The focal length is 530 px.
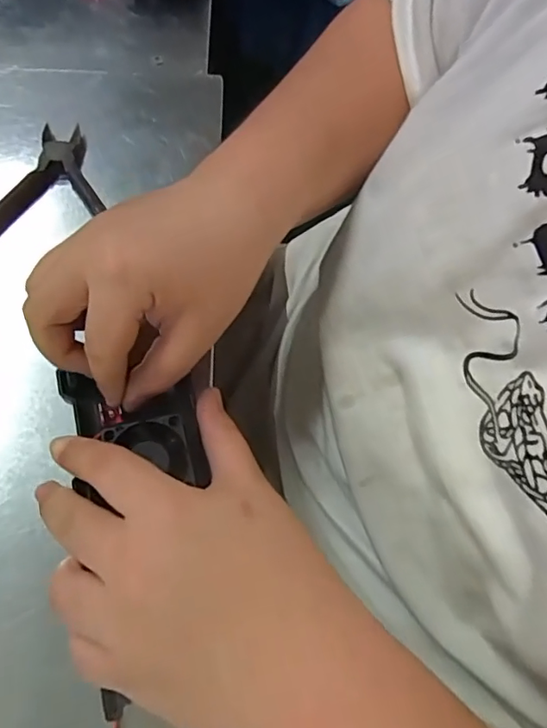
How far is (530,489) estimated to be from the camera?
23.0 cm

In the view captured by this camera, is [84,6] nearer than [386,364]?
No

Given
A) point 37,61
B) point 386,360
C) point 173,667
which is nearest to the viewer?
point 173,667

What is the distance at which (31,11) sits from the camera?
0.41 metres

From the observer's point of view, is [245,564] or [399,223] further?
[399,223]

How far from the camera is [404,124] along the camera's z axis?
0.964ft

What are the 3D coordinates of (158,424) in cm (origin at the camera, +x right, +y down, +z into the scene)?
(-5.7, 2.9, 25.7)

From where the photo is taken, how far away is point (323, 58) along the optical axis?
0.33 meters

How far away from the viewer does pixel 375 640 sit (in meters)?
0.23

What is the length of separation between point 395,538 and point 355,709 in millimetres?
111

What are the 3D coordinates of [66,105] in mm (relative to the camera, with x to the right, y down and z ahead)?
(-157, -195, 367)

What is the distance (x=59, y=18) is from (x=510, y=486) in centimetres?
47.1

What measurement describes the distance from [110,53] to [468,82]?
284 millimetres

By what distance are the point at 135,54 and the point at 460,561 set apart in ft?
1.34

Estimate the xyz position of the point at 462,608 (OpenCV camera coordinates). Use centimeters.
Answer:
(9.3, 12.2, 29.9)

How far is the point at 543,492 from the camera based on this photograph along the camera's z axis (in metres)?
0.22

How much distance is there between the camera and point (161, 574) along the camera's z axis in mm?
196

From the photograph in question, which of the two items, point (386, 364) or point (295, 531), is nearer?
point (295, 531)

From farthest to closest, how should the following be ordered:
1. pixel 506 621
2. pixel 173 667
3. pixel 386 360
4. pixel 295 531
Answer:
pixel 386 360 > pixel 506 621 > pixel 295 531 > pixel 173 667

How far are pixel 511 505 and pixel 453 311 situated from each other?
0.289 ft

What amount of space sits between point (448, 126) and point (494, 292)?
8.5cm

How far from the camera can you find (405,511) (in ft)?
1.01

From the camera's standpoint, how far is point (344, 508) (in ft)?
1.15
